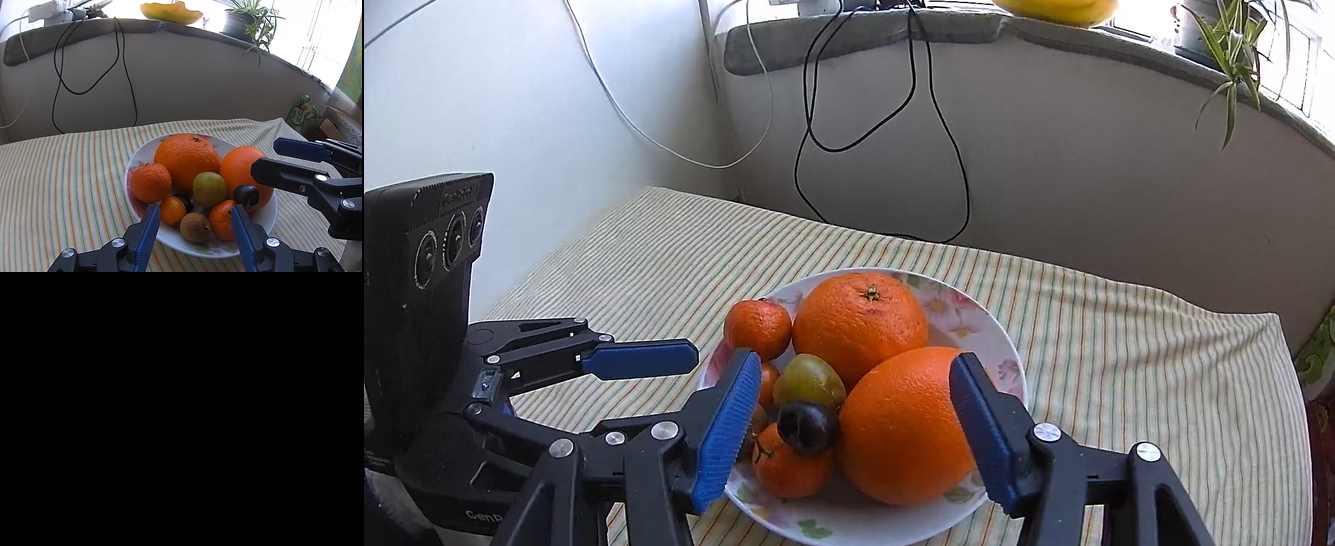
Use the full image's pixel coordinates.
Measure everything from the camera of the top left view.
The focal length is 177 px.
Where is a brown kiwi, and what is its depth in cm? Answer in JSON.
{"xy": [195, 227], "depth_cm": 13.9}
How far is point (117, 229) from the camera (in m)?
0.158
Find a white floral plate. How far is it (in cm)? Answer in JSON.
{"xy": [268, 219], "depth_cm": 17.7}
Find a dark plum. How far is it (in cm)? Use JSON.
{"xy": [245, 195], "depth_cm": 14.1}
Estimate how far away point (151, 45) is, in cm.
36.2
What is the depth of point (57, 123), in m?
0.363
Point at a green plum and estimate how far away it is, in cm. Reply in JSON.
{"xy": [209, 189], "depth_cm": 15.7}
